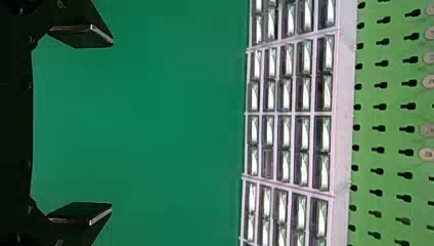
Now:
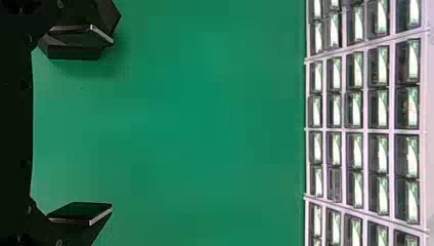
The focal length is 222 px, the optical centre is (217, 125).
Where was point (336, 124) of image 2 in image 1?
[270, 108]
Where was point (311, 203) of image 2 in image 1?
[247, 182]
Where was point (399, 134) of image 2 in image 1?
[318, 116]
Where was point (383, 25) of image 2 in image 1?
[308, 22]
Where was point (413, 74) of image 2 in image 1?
[328, 65]
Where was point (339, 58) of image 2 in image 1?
[275, 49]
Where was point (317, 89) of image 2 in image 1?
[256, 77]
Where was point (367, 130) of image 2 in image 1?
[295, 113]
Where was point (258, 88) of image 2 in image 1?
[201, 69]
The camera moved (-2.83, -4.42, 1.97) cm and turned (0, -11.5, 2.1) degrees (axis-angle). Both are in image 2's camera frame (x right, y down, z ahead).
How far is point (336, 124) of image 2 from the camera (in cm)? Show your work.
Match in image 1: (270, 108)
Lens distortion: small
Without the rotation = (270, 108) rotated by (0, 11.5, -2.1) degrees = (319, 104)
Disparity in y = 104 - 124 = -20 px
Pixels from centre = 104 - 125 = -21 px
Depth = (focal length * move down - pixels from centre * move ahead) / disparity = (222 * (-4.42) - (-21) * 1.97) / (-20) = (-981.24 - (-41.37)) / (-20) = -939.87 / (-20) = 47.0 cm
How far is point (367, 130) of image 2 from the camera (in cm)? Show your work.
Match in image 1: (295, 113)
Lens distortion: small
Without the rotation = (295, 113) rotated by (0, 11.5, -2.1) degrees = (349, 108)
Disparity in y = 108 - 130 = -22 px
Pixels from centre = 108 - 125 = -17 px
Depth = (focal length * move down - pixels from centre * move ahead) / disparity = (222 * (-4.42) - (-17) * 1.97) / (-22) = (-981.24 - (-33.49)) / (-22) = -947.75 / (-22) = 43.1 cm
